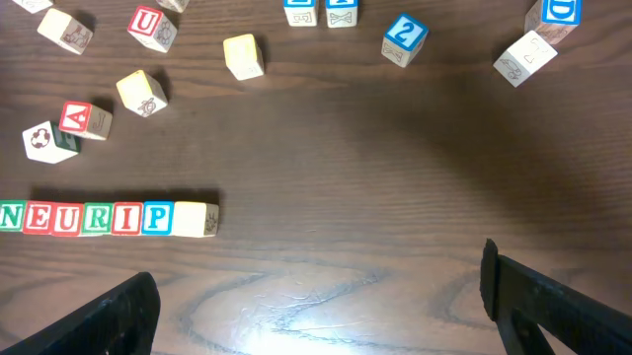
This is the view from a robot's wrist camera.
hmm, the red-faced cube at 86,119... left of my hand or right?
Options: left | right
left

how far to the yellow-faced cube at 242,52 from gripper tips in each direction
Options: 69 millimetres right, 52 millimetres down, 252 millimetres forward | 69 millimetres left, 52 millimetres up, 252 millimetres forward | 69 millimetres left, 52 millimetres down, 252 millimetres forward | 69 millimetres right, 52 millimetres up, 252 millimetres forward
69 millimetres left, 52 millimetres up, 252 millimetres forward

What's the camera's distance to the red-faced cube at 86,119?
Options: 311 millimetres | 193 millimetres
311 millimetres

